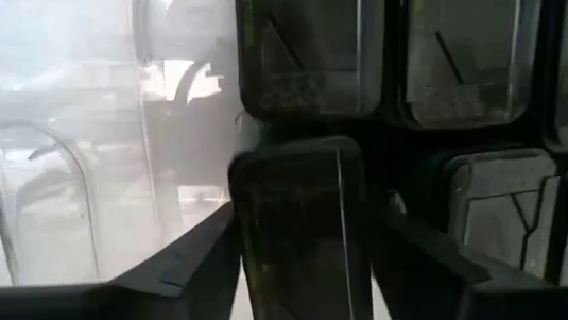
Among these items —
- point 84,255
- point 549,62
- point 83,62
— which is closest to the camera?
point 549,62

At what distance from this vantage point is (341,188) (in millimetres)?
85

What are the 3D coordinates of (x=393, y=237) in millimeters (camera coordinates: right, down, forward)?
(27, 19, 86)

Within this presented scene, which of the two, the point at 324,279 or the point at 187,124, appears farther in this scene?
the point at 187,124

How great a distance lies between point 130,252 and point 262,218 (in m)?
0.12

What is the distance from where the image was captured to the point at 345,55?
76 millimetres

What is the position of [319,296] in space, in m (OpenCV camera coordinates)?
(0.009, 0.036, 0.092)

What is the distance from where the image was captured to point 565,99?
8.4 cm

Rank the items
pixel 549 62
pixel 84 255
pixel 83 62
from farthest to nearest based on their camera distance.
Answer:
1. pixel 84 255
2. pixel 83 62
3. pixel 549 62

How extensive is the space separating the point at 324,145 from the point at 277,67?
0.02 m

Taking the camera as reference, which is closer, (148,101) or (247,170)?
(247,170)

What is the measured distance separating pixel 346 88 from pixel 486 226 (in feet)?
0.17

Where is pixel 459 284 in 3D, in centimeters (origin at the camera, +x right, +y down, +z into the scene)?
(3.1, 2.2, 6.2)

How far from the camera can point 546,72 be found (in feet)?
0.28

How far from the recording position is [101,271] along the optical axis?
0.568 ft

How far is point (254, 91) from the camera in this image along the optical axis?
0.08 m

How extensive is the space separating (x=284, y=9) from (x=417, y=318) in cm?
7.3

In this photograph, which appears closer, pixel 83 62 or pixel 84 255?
pixel 83 62

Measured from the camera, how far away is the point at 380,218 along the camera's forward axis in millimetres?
93

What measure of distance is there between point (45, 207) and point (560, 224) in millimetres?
201

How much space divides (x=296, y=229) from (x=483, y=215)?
1.91 inches

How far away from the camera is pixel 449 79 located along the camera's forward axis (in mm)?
80

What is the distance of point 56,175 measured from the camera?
15.8cm
